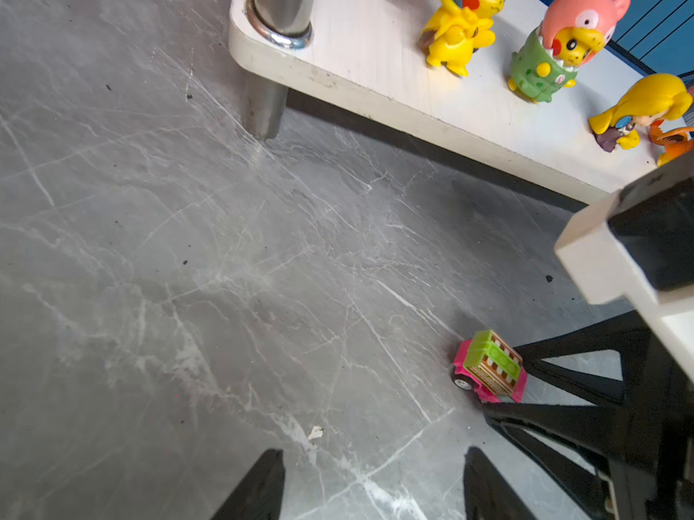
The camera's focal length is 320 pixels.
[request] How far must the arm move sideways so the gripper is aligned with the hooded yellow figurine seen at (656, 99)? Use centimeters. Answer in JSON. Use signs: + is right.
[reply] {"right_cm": 20.6}
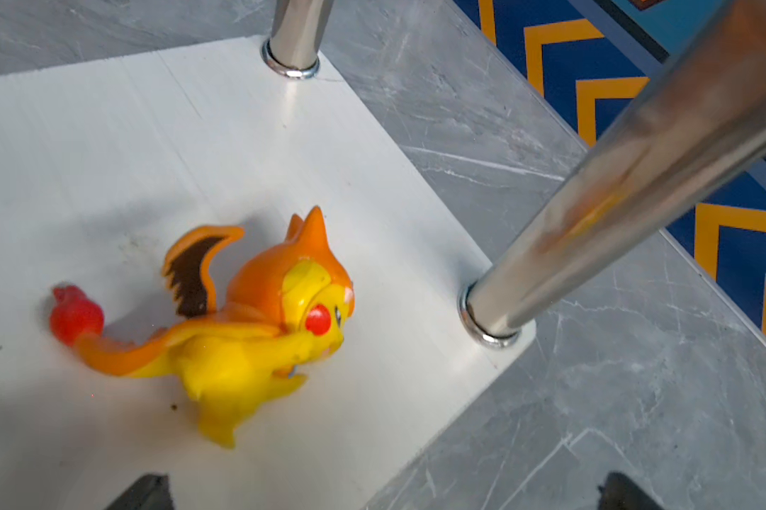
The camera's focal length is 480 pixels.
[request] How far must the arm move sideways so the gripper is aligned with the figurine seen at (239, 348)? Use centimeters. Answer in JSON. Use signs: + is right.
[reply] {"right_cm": -3.7}
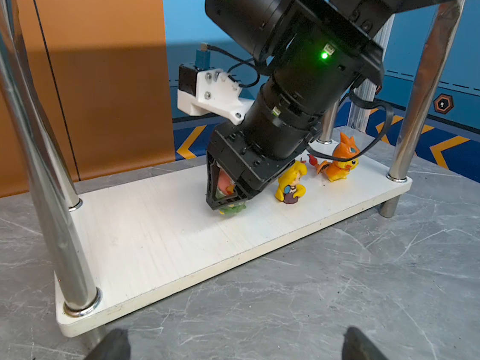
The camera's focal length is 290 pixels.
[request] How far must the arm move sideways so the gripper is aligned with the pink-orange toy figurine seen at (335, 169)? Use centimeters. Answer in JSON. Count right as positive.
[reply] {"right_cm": 15.5}
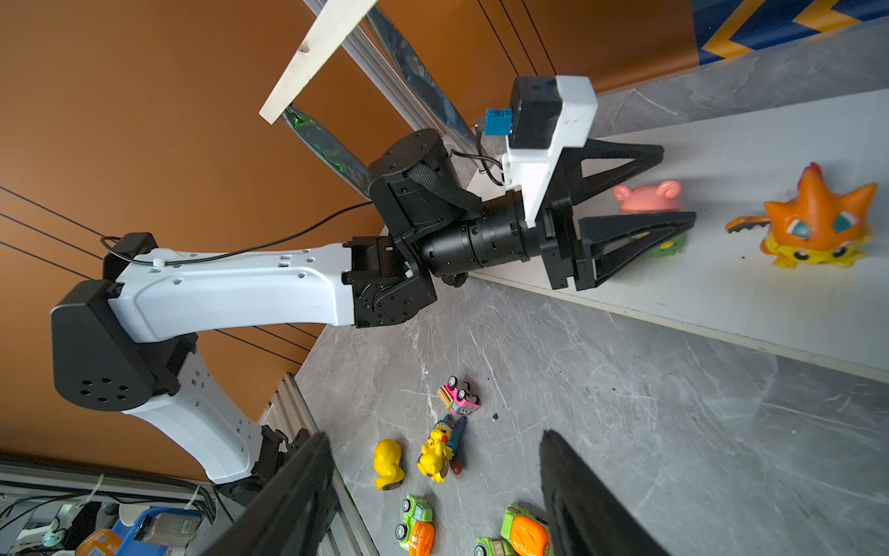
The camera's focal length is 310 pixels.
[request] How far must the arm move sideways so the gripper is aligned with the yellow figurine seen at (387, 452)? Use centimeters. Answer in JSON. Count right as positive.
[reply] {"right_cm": -5.9}
